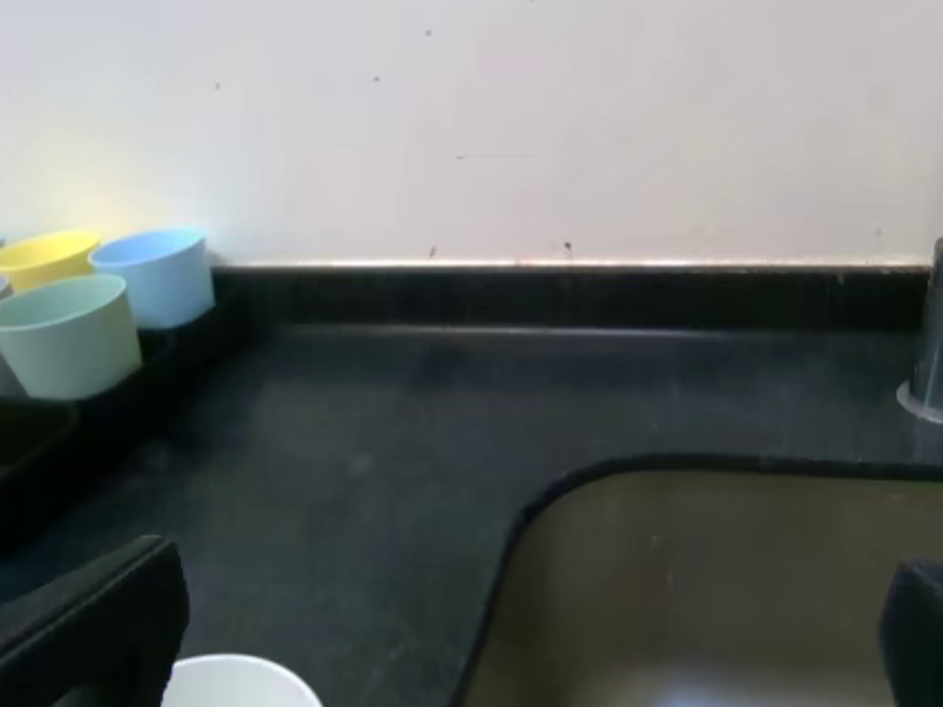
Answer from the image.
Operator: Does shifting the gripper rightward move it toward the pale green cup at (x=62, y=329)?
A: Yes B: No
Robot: B
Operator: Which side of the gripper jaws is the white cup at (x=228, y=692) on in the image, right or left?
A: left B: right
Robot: A
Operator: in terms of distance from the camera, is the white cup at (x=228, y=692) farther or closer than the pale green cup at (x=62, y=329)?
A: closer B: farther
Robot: A
